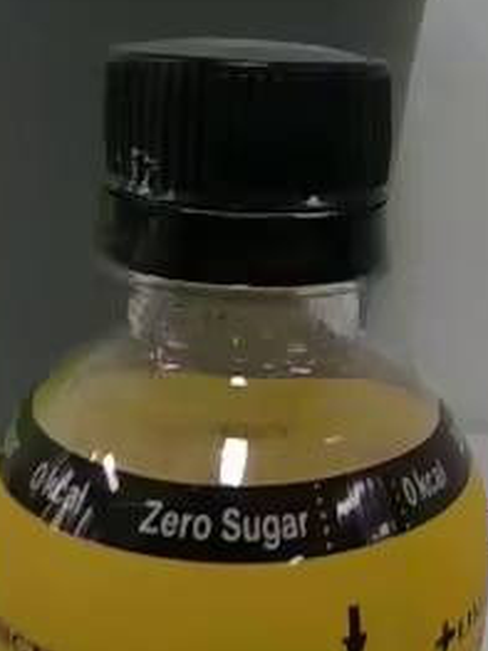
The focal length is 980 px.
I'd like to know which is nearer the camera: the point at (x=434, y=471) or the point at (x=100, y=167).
The point at (x=434, y=471).

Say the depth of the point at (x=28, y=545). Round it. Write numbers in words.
Four inches.

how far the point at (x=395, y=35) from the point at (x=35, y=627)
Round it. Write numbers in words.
Eleven inches.

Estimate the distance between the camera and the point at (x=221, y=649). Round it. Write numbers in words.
Four inches.

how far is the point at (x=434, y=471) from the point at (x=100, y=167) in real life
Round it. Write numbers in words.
Nine inches.

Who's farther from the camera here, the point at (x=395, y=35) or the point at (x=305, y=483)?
The point at (x=395, y=35).

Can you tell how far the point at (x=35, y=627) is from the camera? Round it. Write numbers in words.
Four inches.

